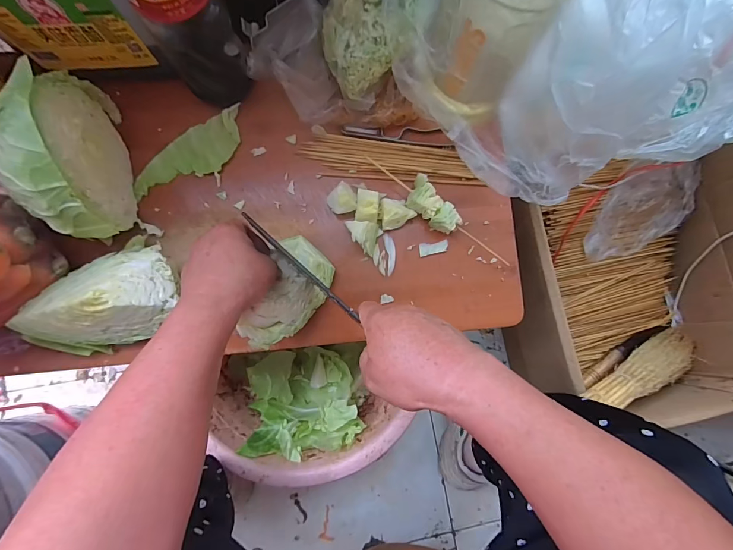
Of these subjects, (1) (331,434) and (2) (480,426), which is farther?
(1) (331,434)

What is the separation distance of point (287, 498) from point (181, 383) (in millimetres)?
519

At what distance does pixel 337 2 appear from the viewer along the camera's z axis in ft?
1.32

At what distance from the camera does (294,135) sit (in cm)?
46.3

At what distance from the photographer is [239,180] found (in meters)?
0.46

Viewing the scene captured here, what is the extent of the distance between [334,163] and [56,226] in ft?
0.96

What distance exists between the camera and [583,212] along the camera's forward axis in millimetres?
543

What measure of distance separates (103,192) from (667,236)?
2.534 ft

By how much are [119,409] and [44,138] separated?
247mm

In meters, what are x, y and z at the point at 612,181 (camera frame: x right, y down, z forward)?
(0.364, -0.139, 0.531)

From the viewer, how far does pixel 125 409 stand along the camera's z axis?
23.1cm

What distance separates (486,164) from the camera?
433 millimetres

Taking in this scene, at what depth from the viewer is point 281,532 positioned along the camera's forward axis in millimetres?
647

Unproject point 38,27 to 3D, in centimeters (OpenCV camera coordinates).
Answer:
(-31.9, -24.1, 37.1)

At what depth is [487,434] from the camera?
9.21 inches

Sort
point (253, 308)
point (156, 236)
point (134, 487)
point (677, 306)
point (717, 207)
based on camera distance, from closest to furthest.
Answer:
point (134, 487)
point (253, 308)
point (156, 236)
point (717, 207)
point (677, 306)

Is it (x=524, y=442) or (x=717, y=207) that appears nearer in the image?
(x=524, y=442)

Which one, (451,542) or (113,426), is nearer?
(113,426)

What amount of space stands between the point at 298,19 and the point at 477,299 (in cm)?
38.8

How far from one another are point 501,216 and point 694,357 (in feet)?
1.44

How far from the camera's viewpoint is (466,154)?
0.43 meters

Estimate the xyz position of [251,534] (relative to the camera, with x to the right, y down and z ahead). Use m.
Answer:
(-0.200, 0.454, 0.645)

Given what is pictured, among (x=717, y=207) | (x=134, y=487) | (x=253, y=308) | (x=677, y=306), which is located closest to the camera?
(x=134, y=487)
